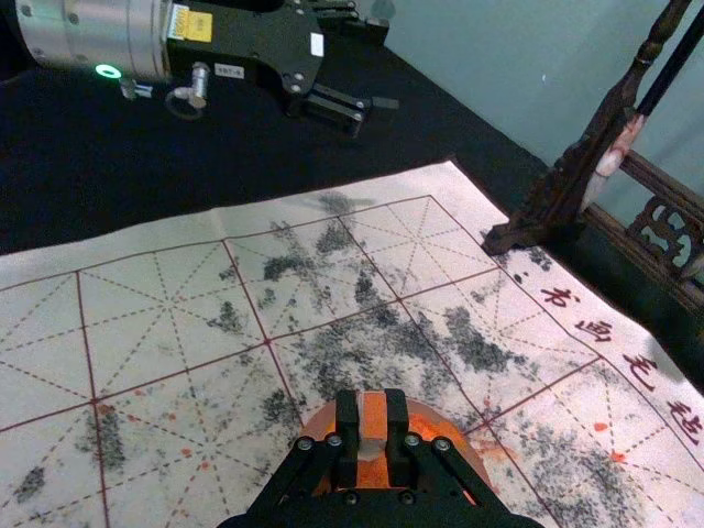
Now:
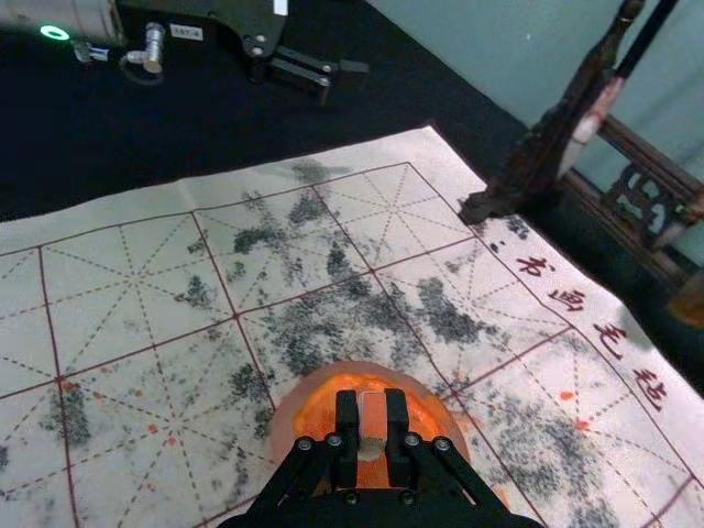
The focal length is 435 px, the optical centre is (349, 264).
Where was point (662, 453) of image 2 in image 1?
[703, 489]
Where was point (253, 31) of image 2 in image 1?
[292, 70]
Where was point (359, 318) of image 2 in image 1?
[388, 346]
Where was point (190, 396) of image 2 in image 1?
[223, 421]
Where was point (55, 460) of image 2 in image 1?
[90, 482]
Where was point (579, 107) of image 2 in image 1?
[600, 143]
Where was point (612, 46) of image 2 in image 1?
[631, 86]
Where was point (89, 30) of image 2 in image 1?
[141, 68]
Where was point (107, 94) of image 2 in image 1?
[142, 128]
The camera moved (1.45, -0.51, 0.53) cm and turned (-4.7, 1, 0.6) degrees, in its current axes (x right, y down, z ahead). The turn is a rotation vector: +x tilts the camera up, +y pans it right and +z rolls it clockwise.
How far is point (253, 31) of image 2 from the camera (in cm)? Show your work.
Match in image 1: (292, 70)
Lens distortion: small
Corrected for the turn = (292, 70) rotated by (4.7, -1, -0.6) degrees = (279, 26)
Shift in x = 279 − 253 = 26 px
Pixels from centre = 279 − 349 = -70 px
Depth = (focal length × move right − pixels from centre × move ahead) ÷ shift = (435 × 1.45 − (-70) × 0.53) ÷ 26 = (630.75 − (-37.1)) ÷ 26 = 667.85 ÷ 26 = 25.7 cm
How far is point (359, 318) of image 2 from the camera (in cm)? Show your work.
Match in image 1: (388, 346)
Lens distortion: small
Corrected for the turn = (388, 346) rotated by (4.7, -1, -0.6) degrees = (381, 309)
Shift in x = 381 − 359 = 22 px
Pixels from centre = 381 − 349 = 32 px
Depth = (focal length × move right − pixels from centre × move ahead) ÷ shift = (435 × 1.45 − 32 × 0.53) ÷ 22 = (630.75 − 16.96) ÷ 22 = 613.79 ÷ 22 = 27.9 cm
